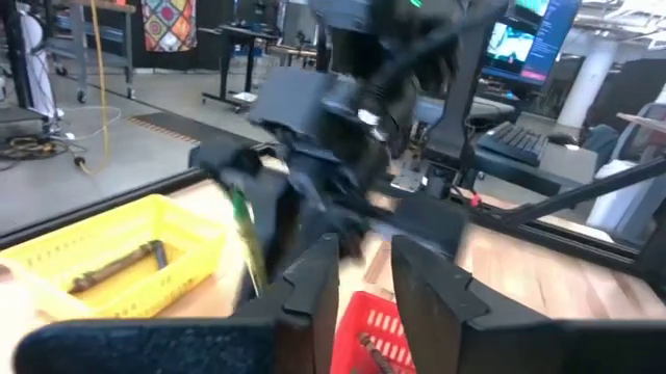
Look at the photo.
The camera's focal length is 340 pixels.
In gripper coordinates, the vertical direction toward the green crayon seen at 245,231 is down.
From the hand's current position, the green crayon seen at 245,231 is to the left.
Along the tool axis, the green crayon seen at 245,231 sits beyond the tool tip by 83 millimetres.
